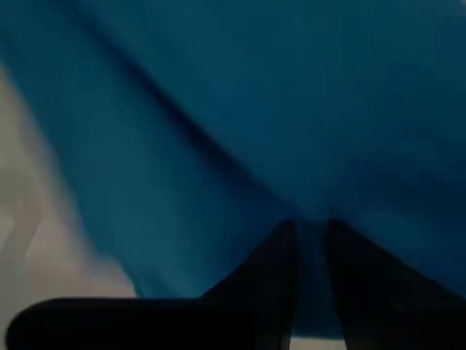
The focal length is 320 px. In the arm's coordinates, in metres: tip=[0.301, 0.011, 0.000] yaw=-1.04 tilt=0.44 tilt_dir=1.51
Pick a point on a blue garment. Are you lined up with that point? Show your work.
Blue garment: at (237, 115)
Where the gripper would land: (313, 227)
Offset right in the picture ≈ -0.030 m
Offset up in the picture ≈ 0.040 m
Picture right, in the arm's axes = (cos(yaw), sin(yaw)) = (cos(-1.04), sin(-1.04)) = (0.506, -0.862)
Picture up, in the arm's axes = (-sin(yaw), cos(yaw)) = (0.862, 0.506)
Move = offset right * picture right + offset up * picture up = -0.030 * (0.506, -0.862) + 0.040 * (0.862, 0.506) = (0.019, 0.046) m
Goal = tip + move = (0.301, 0.011) + (0.019, 0.046) = (0.320, 0.057) m
Distance to move = sqrt(0.019^2 + 0.046^2) = 0.050 m
Lined up (within 0.02 m)? 0.050 >= 0.02, so no
